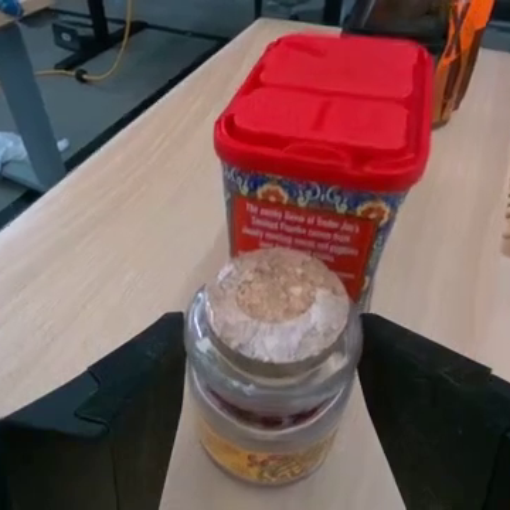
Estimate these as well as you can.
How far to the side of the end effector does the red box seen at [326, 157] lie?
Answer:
11 millimeters right
